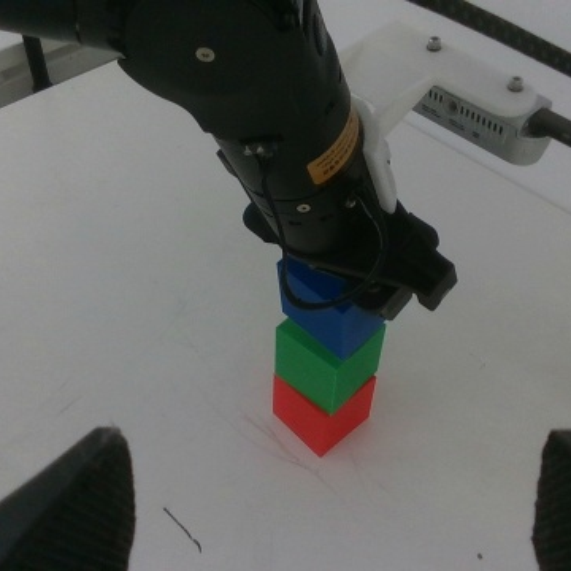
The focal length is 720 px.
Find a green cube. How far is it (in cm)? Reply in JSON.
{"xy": [327, 378], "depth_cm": 43.7}
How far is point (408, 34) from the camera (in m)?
0.325
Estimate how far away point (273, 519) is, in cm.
47.1
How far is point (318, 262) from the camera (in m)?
0.328
